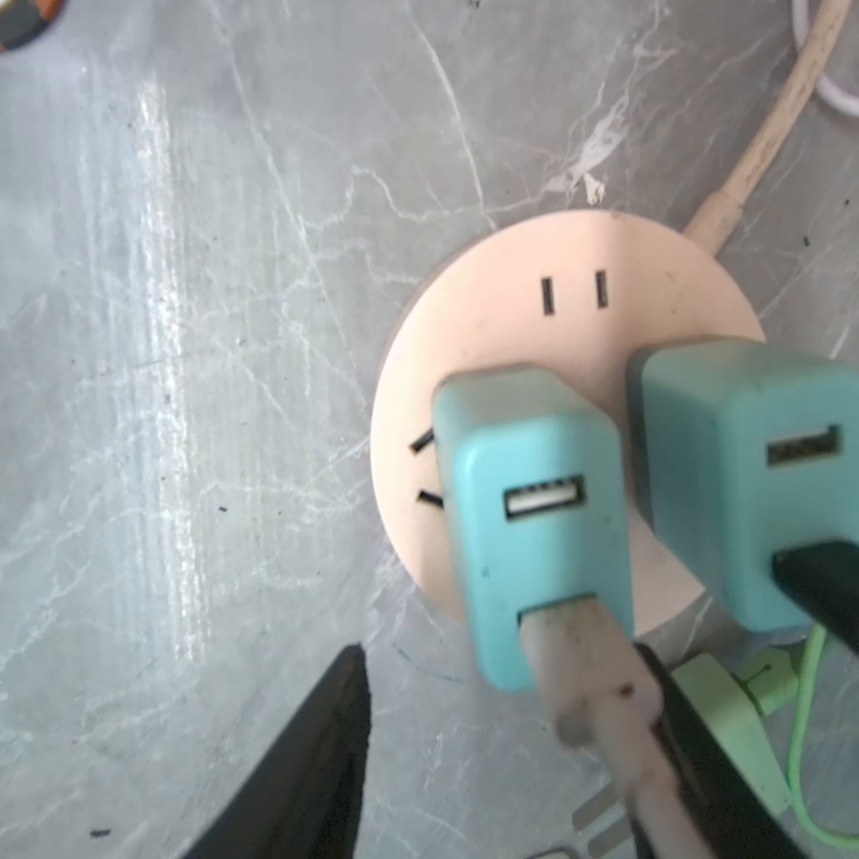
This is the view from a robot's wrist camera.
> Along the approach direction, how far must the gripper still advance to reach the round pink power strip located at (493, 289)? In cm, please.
Still 4.8 centimeters.
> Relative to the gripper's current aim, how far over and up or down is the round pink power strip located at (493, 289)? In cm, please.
Translate 0.2 centimeters left and 5.0 centimeters up.
